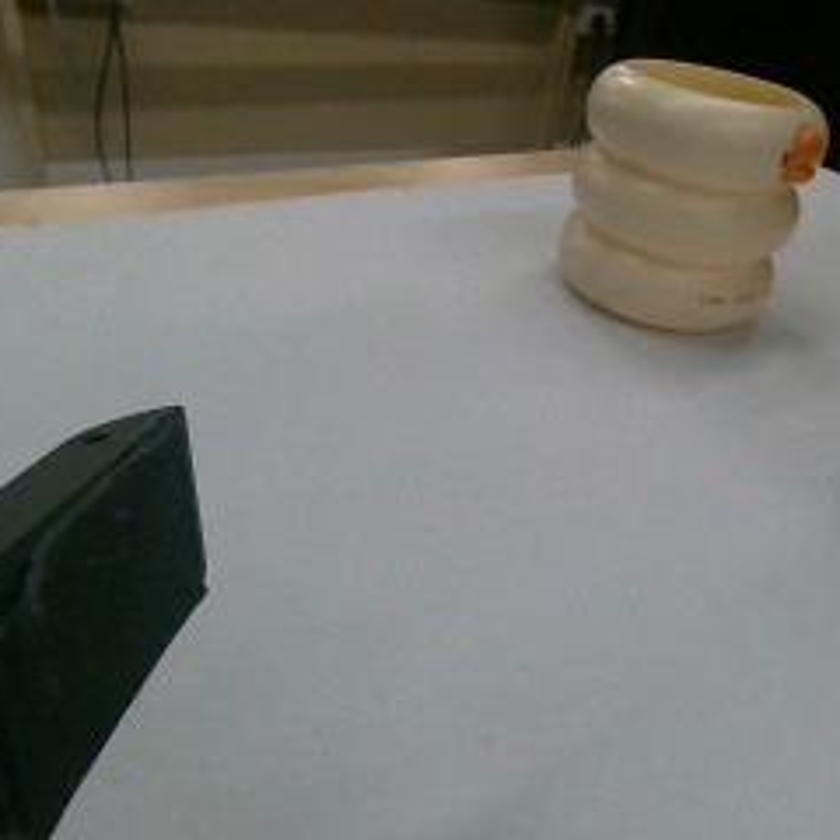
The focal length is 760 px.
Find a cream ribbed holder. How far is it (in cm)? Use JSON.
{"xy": [701, 148], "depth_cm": 29.5}
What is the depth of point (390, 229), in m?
0.396
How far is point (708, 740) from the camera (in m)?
0.176
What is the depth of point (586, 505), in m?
0.239
